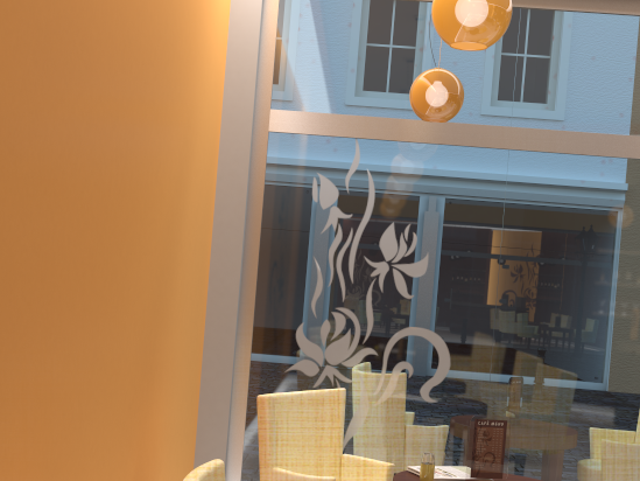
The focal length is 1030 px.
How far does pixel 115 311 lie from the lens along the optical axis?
4.14 meters

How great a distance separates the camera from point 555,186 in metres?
6.61

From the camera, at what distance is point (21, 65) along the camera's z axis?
2.84 meters

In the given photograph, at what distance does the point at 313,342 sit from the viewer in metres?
6.63

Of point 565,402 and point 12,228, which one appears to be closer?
point 12,228

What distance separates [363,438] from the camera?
260 inches

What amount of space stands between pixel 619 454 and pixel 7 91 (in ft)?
16.3

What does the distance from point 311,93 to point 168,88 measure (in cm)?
195

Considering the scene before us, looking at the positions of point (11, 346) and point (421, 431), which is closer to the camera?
point (11, 346)

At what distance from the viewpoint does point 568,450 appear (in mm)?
6540

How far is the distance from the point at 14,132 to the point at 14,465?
0.97 meters

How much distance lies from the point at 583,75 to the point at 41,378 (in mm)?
4505

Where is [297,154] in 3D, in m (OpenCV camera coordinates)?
(-0.14, -0.55, 6.68)

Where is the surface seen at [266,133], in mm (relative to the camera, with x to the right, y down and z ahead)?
(-345, -683, 6683)

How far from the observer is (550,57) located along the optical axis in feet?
21.8

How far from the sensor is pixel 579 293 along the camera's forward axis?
6.57m

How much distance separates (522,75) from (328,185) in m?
1.42

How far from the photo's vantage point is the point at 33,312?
10.1 feet

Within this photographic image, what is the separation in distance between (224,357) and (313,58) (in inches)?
78.5

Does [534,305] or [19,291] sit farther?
[534,305]

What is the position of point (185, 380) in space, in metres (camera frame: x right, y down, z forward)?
(-0.78, 0.81, 5.98)
